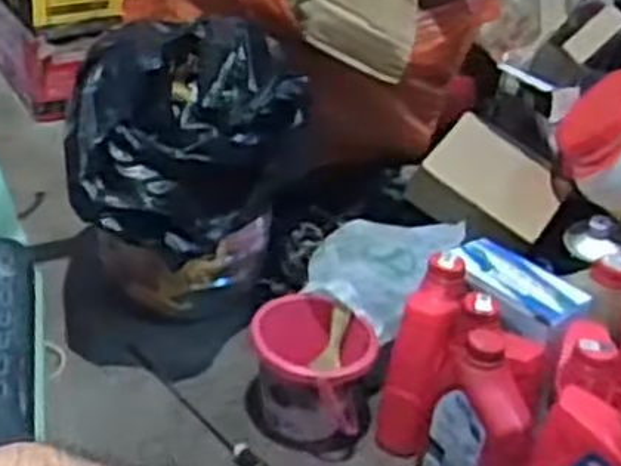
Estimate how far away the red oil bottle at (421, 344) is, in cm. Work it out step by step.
Opposite edges: (448, 253), (392, 455)
Actual size ~ 24.6 cm
Size in the image = sqrt((448 - 392)**2 + (455 - 253)**2) = 210 px
Focal length ~ 980 px
Depth = focal length * actual size / size in the image = 980 * 24.6 / 210 = 114.8 cm
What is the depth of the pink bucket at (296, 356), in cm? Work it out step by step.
Opposite edges: (315, 294), (315, 453)
Actual size ~ 19.5 cm
Size in the image = 453 - 294 = 159 px
Depth = focal length * actual size / size in the image = 980 * 19.5 / 159 = 120.2 cm
